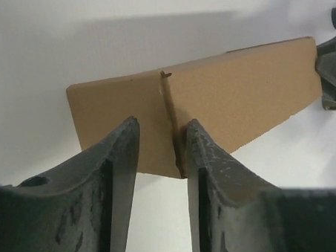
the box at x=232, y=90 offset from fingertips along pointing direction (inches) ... 1
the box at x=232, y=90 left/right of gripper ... right
